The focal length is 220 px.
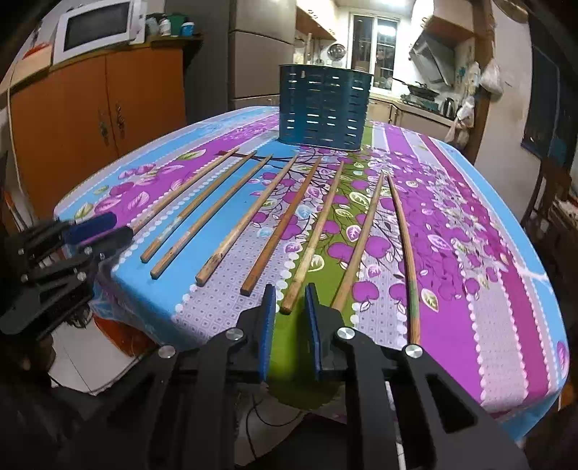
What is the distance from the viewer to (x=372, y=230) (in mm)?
186

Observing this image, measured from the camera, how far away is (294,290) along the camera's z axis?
0.135 metres

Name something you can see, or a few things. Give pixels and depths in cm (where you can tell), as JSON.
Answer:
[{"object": "flowered tablecloth", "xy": [470, 252], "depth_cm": 16.8}, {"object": "white microwave", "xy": [94, 25]}, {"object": "blue perforated metal utensil holder", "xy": [325, 108], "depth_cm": 30.3}]

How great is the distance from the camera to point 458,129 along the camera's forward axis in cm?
105.5

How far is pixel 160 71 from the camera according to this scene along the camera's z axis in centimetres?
63.1

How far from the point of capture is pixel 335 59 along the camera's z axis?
2559 millimetres

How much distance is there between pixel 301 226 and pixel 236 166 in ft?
0.479

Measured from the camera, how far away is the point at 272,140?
0.374 metres

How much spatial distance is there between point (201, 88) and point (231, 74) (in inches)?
8.00

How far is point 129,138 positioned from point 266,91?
2.413 feet

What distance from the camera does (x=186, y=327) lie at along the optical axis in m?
0.113

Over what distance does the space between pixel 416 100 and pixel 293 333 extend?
237.1 centimetres

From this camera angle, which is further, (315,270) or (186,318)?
(315,270)

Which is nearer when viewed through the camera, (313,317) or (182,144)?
(313,317)

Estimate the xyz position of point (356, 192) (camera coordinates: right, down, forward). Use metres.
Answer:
(0.074, -0.052, 0.236)

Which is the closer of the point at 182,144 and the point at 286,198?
the point at 286,198

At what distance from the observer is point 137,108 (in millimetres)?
630

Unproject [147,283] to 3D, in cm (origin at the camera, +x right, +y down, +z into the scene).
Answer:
(-10.2, 3.2, 13.3)
